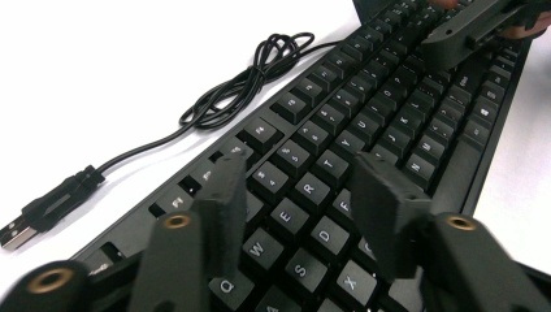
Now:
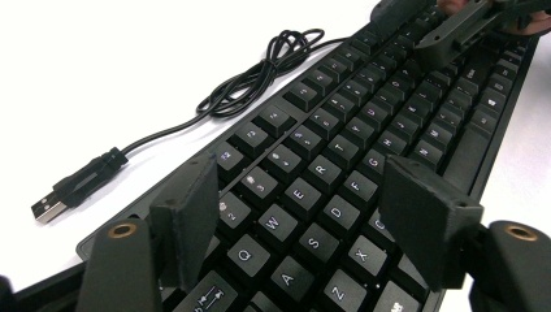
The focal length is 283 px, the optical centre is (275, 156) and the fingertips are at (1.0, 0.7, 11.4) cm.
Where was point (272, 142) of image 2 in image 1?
[258, 159]
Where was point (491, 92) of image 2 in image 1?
[484, 101]
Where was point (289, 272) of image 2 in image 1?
[274, 303]
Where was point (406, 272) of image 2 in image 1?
[396, 299]
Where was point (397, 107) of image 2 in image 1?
[388, 118]
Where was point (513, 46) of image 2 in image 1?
[506, 51]
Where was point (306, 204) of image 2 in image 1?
[293, 227]
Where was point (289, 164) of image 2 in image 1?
[275, 183]
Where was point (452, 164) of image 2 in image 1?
[445, 179]
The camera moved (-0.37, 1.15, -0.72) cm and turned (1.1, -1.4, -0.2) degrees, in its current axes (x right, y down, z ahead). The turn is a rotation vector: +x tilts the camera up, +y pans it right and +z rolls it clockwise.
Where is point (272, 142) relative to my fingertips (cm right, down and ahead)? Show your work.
Same point in image 1: (258, 159)
Lens distortion: small
Without the rotation = (258, 159) rotated by (-1.1, 1.4, 0.2) degrees = (265, 164)
Shift in y = 164 − 142 = 22 px
Pixels from centre = 164 − 156 = 8 px
Depth = (focal length × move down − pixels from centre × move ahead) ÷ shift = (283 × 1.15 − 8 × (-0.72)) ÷ 22 = (325.45 − (-5.76)) ÷ 22 = 331.21 ÷ 22 = 15.1 cm
Right of the camera = (x − centre x) × depth ÷ focal length = (272 − 275) × 15.1 ÷ 283 = -0.2 cm
Down from the camera = (y − centre y) × depth ÷ focal length = (142 − 156) × 15.1 ÷ 283 = -0.7 cm
From the fingertips = (right, down, depth) − fingertips = (-0.2, -0.7, 15.1) − (1.0, 0.7, 11.4) = (-1.2, -1.4, 3.7) cm
Between the fingers? no
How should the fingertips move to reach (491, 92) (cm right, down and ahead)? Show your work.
Same point in image 1: (484, 101)
Lens distortion: small
Without the rotation = (484, 101) rotated by (-1.1, 1.4, 0.2) degrees = (494, 106)
Shift in y = 106 − 92 = 14 px
Pixels from centre = 106 − 156 = -50 px
Depth = (focal length × move down − pixels from centre × move ahead) ÷ shift = (283 × 1.15 − (-50) × (-0.72)) ÷ 14 = (325.45 − 36) ÷ 14 = 289.45 ÷ 14 = 20.7 cm
Right of the camera ≈ 16.0 cm
Down from the camera ≈ -4.7 cm
From the fingertips = (right, down, depth) − fingertips = (16.0, -4.7, 20.7) − (1.0, 0.7, 11.4) = (15.0, -5.4, 9.3) cm
Between the fingers? no
